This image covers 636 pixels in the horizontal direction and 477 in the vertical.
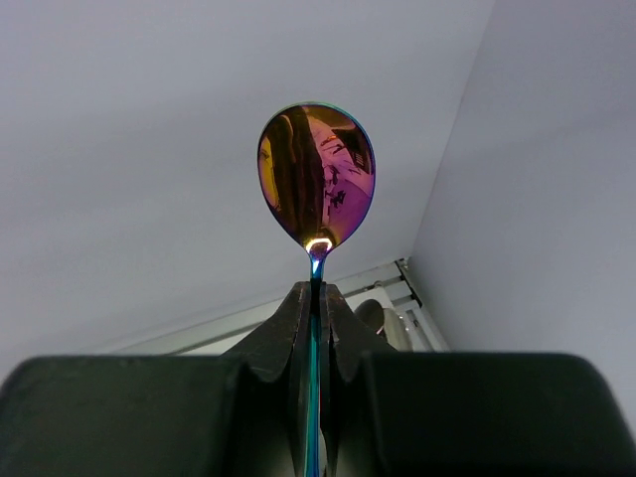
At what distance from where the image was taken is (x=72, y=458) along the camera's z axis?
0.096 ft

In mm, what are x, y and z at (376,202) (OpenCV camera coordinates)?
(64, -36, 409)

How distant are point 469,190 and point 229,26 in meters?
0.25

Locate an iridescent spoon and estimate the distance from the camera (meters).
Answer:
[316, 176], 0.123 meters

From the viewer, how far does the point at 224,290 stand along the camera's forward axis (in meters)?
0.44

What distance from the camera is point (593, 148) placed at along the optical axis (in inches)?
9.15

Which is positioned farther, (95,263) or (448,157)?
(448,157)

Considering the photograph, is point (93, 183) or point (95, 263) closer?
point (93, 183)

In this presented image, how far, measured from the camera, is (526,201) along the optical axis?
0.973ft

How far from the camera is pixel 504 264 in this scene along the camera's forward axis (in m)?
0.34

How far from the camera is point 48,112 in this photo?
227 millimetres

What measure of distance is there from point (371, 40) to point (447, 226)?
0.22m

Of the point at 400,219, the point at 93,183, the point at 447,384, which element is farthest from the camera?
the point at 400,219

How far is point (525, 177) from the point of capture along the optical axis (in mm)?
291

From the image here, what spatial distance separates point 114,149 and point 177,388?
0.27 meters

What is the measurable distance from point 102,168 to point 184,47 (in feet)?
0.34

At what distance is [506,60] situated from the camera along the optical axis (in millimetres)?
277

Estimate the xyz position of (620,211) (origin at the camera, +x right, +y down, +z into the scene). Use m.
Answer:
(0.179, -0.015, 0.226)
